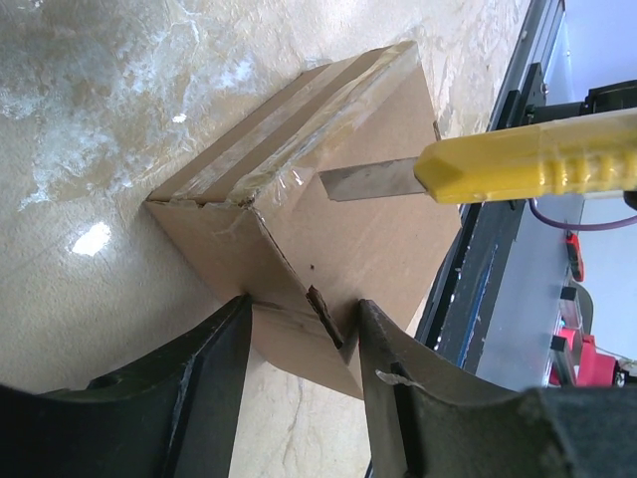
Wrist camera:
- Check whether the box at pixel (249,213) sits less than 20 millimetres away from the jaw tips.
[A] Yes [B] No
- [B] No
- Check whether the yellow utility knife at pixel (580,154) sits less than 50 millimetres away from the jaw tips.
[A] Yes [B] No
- [B] No
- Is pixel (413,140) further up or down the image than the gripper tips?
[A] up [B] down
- [A] up
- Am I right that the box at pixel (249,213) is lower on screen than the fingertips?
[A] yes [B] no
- [B] no
